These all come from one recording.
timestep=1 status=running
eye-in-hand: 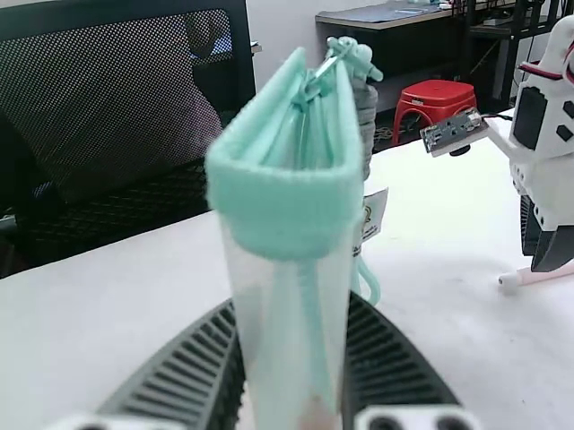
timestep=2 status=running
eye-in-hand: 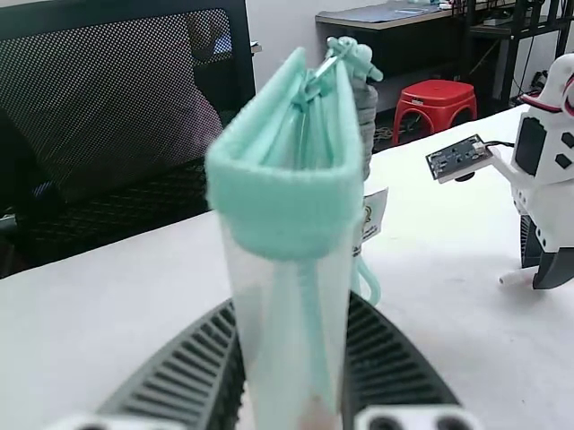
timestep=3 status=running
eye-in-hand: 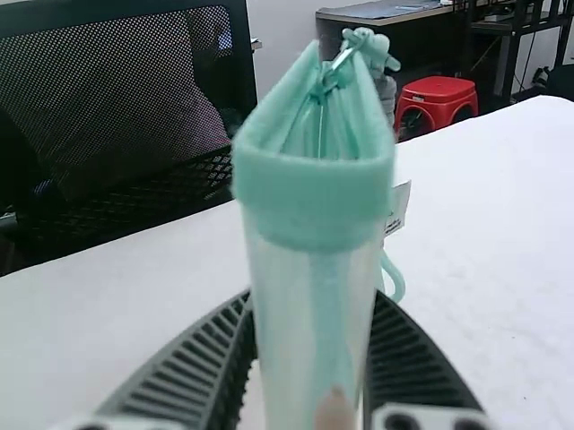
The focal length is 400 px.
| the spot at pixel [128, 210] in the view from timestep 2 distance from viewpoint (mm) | 678 |
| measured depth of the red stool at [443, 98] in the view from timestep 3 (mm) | 1795 |
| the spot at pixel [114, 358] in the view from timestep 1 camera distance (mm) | 311 |
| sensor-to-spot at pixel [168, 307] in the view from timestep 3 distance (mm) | 347 |
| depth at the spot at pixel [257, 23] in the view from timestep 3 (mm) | 2003 |
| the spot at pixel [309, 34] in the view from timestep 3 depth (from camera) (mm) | 2118 |
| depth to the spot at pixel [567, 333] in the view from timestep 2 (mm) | 272 |
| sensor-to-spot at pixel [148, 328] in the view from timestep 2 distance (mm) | 332 |
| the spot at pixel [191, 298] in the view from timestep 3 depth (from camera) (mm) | 352 |
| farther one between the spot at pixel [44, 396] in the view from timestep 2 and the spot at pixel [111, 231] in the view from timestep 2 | spot at pixel [111, 231] in the view from timestep 2 |
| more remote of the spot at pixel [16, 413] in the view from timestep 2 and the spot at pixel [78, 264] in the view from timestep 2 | spot at pixel [78, 264] in the view from timestep 2 |
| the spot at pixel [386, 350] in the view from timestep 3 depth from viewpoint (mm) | 99 |
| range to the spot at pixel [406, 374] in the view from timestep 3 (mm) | 90 |
